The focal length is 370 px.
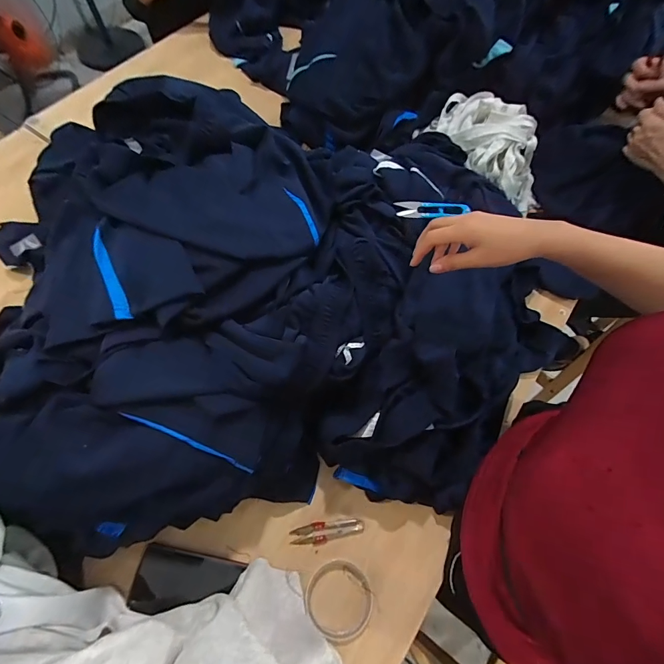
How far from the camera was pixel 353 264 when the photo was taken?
53.6cm

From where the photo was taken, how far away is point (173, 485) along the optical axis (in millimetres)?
409

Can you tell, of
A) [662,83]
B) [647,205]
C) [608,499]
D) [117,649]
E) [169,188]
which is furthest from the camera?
[647,205]

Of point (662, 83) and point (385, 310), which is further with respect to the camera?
point (662, 83)

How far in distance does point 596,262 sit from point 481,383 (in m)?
0.21

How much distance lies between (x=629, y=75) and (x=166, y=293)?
2.943 feet

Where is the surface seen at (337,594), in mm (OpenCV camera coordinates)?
(7, 360, 512)

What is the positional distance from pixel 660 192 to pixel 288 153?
0.71 m

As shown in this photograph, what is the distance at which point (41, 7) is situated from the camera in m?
1.95

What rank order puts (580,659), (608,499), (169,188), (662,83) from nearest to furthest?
(580,659), (608,499), (169,188), (662,83)

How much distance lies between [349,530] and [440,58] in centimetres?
83.1

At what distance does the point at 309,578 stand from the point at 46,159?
835mm

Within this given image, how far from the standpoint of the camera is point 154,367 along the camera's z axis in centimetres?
43.2

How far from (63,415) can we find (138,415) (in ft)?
0.28

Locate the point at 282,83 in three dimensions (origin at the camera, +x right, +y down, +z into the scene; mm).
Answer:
(-117, -593, 889)

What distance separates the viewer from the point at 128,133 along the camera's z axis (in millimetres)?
605

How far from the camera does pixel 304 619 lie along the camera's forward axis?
18.44 inches

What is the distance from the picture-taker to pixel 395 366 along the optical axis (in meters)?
0.51

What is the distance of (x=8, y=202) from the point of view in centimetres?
71.4

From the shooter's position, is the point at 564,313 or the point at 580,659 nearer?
the point at 580,659

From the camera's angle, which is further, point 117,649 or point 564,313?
point 564,313

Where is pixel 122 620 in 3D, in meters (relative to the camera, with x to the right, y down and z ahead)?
(-0.256, 0.353, 0.457)

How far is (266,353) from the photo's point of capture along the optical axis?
43.7 centimetres
